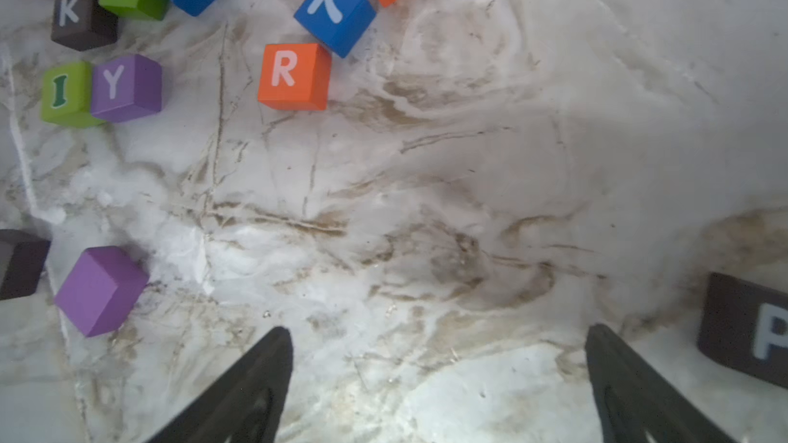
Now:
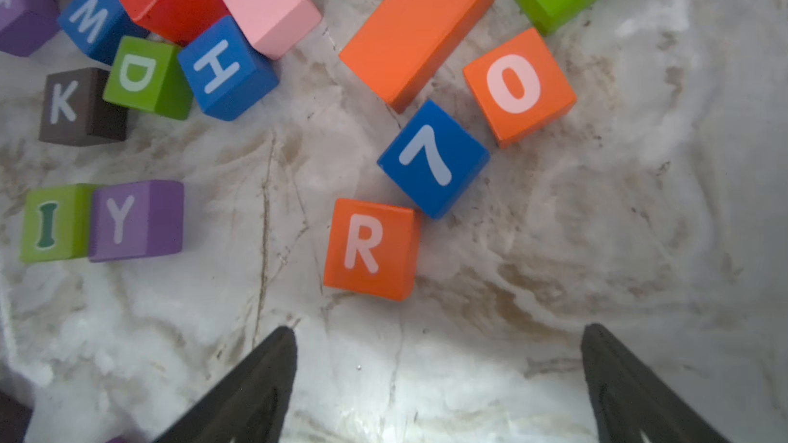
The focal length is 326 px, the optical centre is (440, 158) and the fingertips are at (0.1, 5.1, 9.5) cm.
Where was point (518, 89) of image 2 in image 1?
out of view
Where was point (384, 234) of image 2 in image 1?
[298, 60]
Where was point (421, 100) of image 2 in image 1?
out of view
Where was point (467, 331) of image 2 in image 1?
[363, 130]
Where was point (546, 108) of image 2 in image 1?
out of view
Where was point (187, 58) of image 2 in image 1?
out of view
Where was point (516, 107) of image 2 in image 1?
out of view
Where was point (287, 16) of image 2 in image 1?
out of view
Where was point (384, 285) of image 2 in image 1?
[299, 93]
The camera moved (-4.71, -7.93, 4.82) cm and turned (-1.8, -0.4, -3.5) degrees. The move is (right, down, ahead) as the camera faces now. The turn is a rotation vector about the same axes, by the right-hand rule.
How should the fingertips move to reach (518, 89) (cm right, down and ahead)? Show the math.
In image 1: out of view, so can't triangulate
Depth by eye ≈ 11.1 cm
Right of the camera ≈ 2.7 cm
Down from the camera ≈ -2.2 cm
Offset = (right, down, depth) - fingertips = (2.7, -2.2, 11.1) - (0.1, 5.1, 9.5) = (2.6, -7.3, 1.6) cm
If I closed now, would that point be between the fingertips? no
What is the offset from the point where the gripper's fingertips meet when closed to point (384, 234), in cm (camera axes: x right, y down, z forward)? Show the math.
In image 1: (298, 60)
Lens distortion: small
With the camera's turn undone = (298, 60) rotated by (1.8, 0.4, 3.5) degrees = (306, 41)
Parallax in y = 41 - 234 = -193 px
Pixels from centre = 41 - 158 = -117 px
Depth = (focal length × move down - pixels from centre × move ahead) / parallax = (326 × (-7.93) - (-117) × 4.82) / (-193) = (-2585.18 - (-563.94)) / (-193) = -2021.24 / (-193) = 10.5 cm
Right of the camera = (x - centre x) × depth / focal length = (384 - 440) × 10.5 / 326 = -1.8 cm
Down from the camera = (y - centre y) × depth / focal length = (234 - 158) × 10.5 / 326 = 2.4 cm
Offset = (right, down, depth) - fingertips = (-1.8, 2.4, 10.5) - (0.1, 5.1, 9.5) = (-1.9, -2.7, 1.0) cm
If I closed now, would that point be between the fingertips? no
